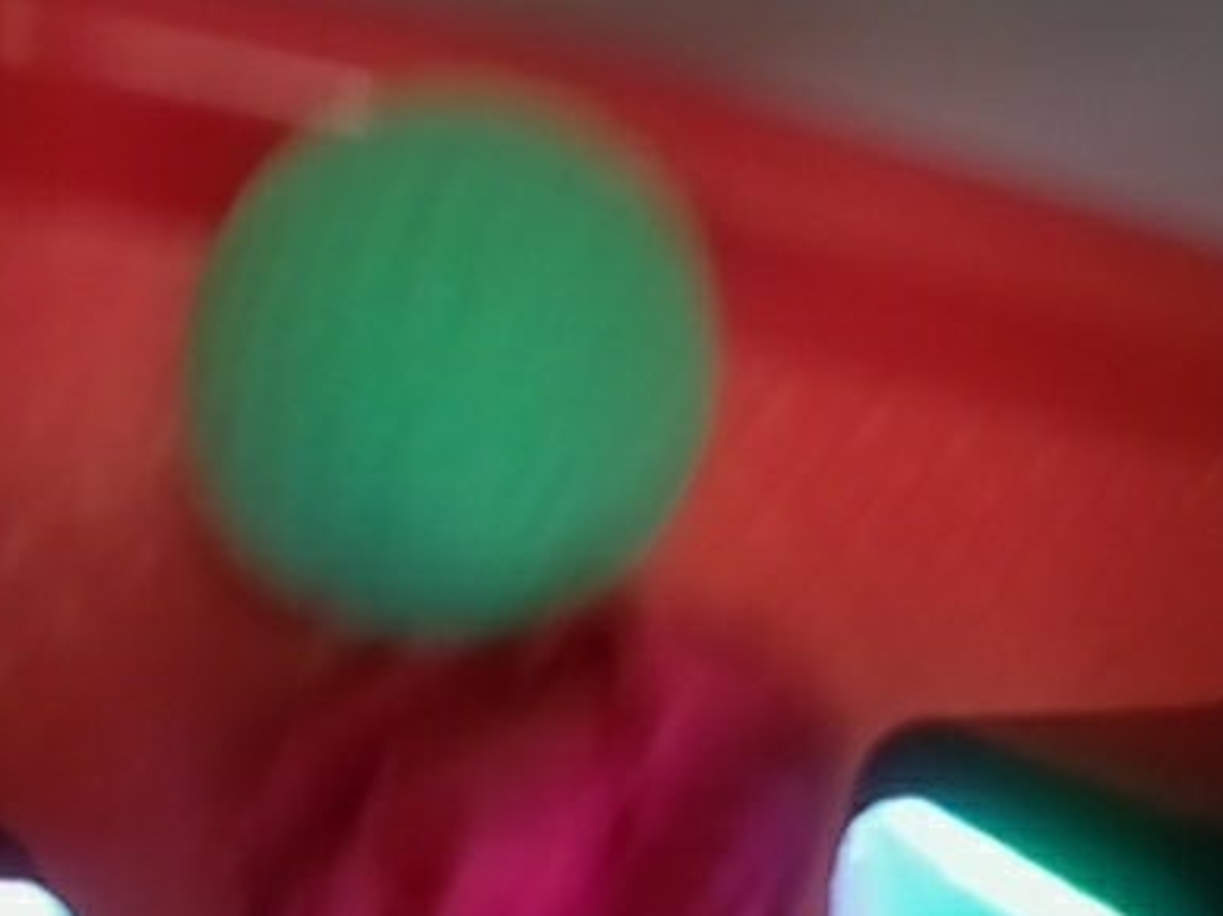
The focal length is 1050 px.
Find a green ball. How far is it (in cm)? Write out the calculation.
Pixel: (450, 339)
Opposite edges: (451, 99), (451, 636)
Apparent size = 636 − 99 = 537 px
Physical size ≈ 3.8 cm
Depth = focal length × physical size ÷ apparent size = 1050 × 3.8 ÷ 537 = 7.4 cm
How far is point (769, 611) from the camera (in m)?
0.109
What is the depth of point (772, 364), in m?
0.111
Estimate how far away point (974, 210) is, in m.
0.105
